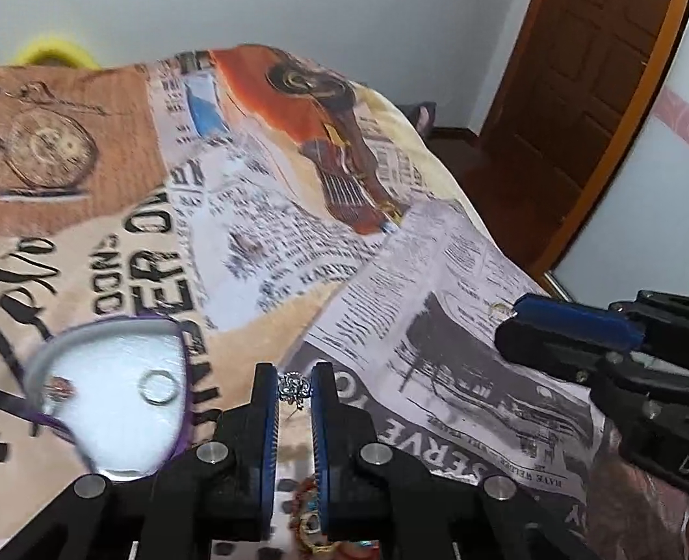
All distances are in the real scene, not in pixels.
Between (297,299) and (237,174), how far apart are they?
0.175 meters

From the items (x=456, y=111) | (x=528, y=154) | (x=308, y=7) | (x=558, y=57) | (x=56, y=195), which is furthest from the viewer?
(x=456, y=111)

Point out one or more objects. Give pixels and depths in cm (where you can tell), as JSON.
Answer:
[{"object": "purple heart-shaped box", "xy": [114, 403], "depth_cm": 18.2}, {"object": "brown door", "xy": [595, 52], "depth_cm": 135.1}, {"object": "blanket", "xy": [426, 273], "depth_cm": 32.5}, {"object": "silver ring", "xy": [156, 385]}]

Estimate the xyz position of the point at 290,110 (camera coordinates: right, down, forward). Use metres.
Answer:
(-0.079, -0.262, 0.577)

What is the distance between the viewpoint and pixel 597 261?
111.6 cm

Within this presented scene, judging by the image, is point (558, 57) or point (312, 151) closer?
point (312, 151)

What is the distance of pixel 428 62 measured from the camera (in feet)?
5.512

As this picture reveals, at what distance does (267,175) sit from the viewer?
402 millimetres

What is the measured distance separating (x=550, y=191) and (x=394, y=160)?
158.4 cm

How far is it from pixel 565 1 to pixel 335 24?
1183 mm

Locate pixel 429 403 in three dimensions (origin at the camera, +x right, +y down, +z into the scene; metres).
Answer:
(0.052, 0.074, 0.230)

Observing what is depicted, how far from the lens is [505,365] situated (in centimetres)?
28.6

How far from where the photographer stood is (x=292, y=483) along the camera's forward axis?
170mm

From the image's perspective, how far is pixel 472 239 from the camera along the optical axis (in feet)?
1.298

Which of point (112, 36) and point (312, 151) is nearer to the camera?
point (312, 151)

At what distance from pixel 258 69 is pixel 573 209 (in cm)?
104.5

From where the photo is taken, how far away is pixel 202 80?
0.601 metres

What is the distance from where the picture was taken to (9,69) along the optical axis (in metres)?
0.387
